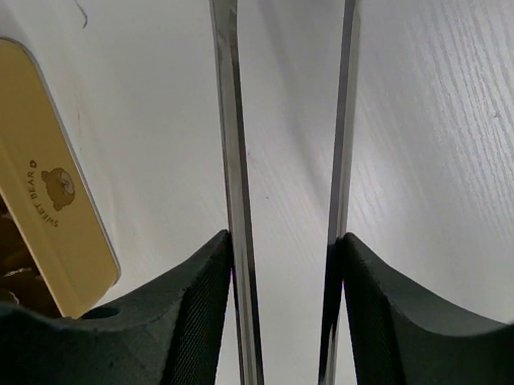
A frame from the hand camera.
Question: Please find the distance between the gold tin at (19, 138) and the gripper's fingertips.
Answer: roughly 172 millimetres

